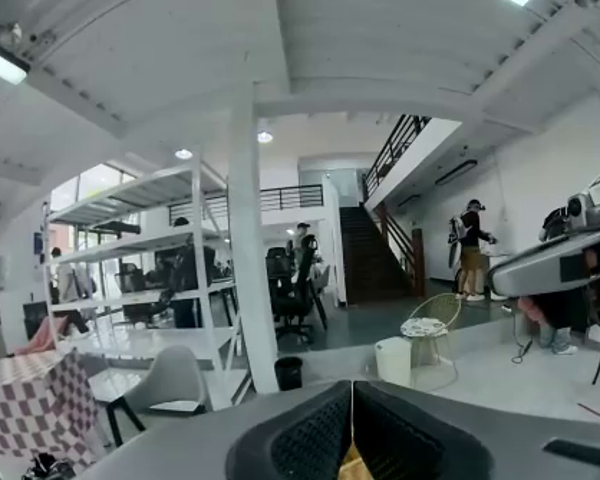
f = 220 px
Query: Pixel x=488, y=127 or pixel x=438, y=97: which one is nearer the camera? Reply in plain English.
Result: Closer: pixel x=438, y=97
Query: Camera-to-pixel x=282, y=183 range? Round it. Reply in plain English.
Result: It's about 7.5 m away.
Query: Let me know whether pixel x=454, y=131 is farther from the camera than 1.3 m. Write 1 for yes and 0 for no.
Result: 1
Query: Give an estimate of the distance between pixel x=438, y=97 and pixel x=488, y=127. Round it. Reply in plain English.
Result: 1.3 m or so.
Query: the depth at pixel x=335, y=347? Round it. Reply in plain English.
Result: Its depth is about 1.9 m.
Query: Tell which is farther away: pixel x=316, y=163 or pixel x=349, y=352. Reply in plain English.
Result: Pixel x=316, y=163 sits farther back.
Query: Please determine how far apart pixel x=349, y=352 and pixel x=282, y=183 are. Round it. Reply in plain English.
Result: My estimate is 6.5 m.
